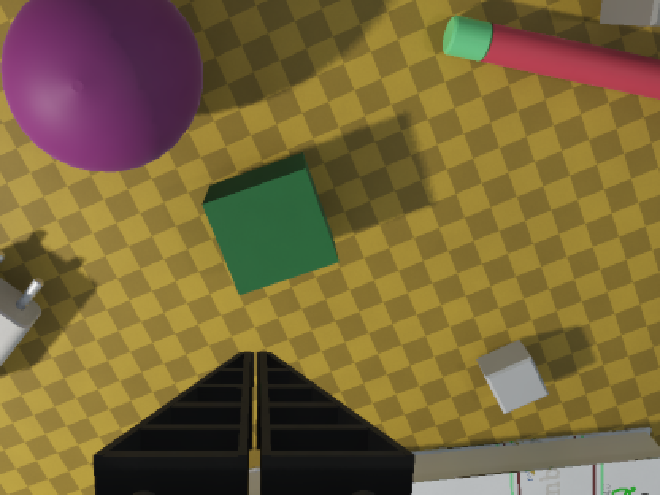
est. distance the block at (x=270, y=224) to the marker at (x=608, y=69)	136 millimeters
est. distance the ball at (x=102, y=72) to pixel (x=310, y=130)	97 millimeters
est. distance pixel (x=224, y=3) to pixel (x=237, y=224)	84 millimeters
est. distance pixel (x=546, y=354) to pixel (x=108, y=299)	193 millimeters
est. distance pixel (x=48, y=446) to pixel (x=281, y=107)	192 millimeters
